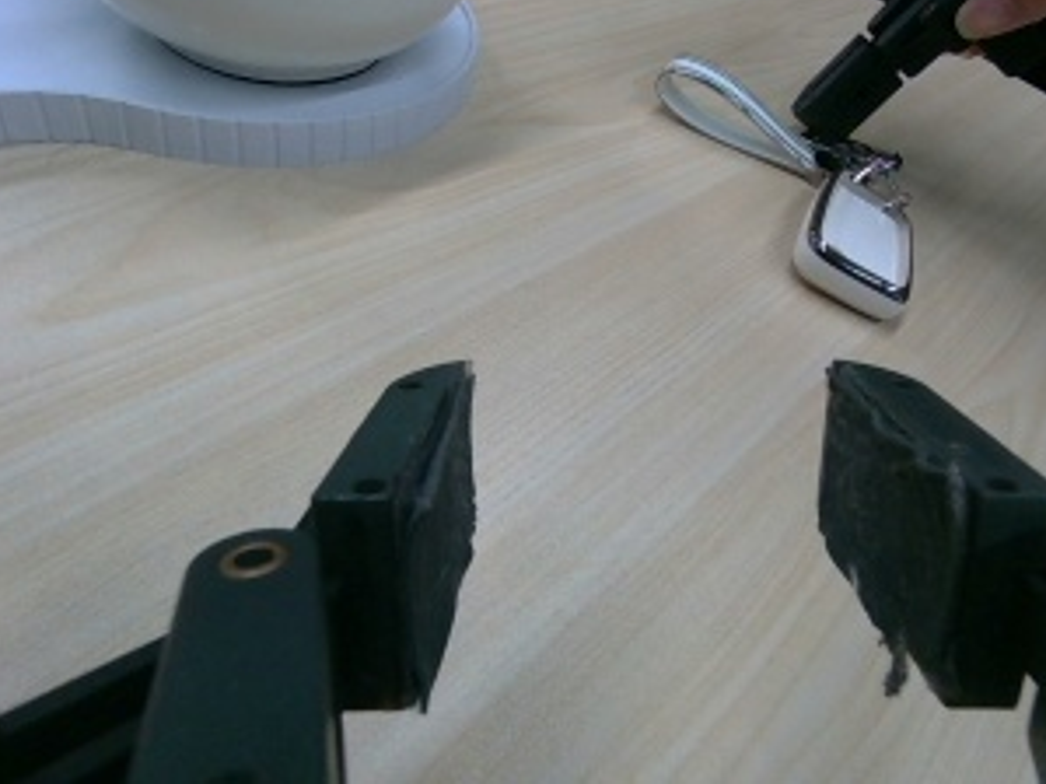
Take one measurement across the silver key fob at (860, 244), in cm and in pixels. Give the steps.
Real size ≈ 4.1 cm
Opposite edges: (804, 218), (912, 269)
Apparent size = √((912 - 804)² + (269 - 218)²) = 119 px
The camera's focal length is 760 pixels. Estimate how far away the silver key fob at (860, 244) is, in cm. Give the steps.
Distance = focal length · real size / apparent size = 760 · 4.1 / 119 = 26.2 cm
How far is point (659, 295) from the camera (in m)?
0.239
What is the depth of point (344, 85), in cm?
24.6
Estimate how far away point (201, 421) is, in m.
0.169
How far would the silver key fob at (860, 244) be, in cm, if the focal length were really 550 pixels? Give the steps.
Distance = focal length · real size / apparent size = 550 · 4.1 / 119 = 18.9 cm
